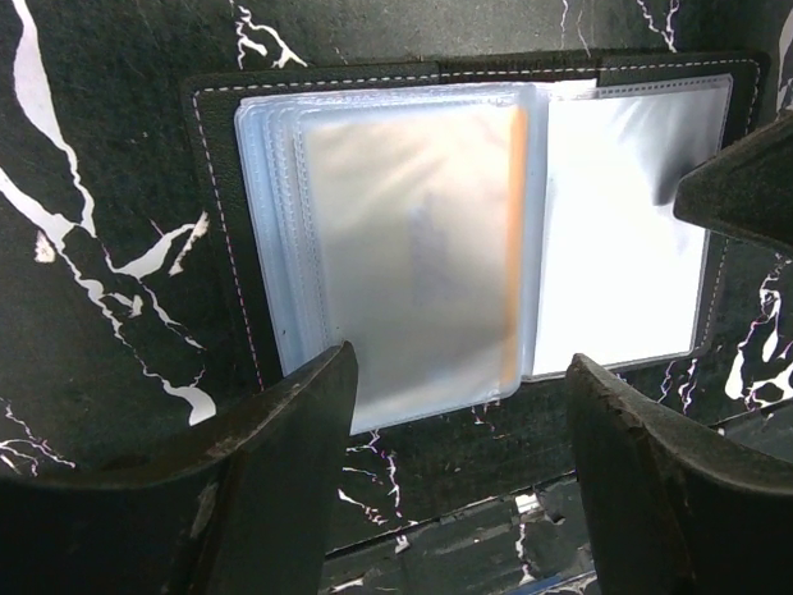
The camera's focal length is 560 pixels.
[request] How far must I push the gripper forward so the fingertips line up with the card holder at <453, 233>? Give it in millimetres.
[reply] 29 millimetres forward.
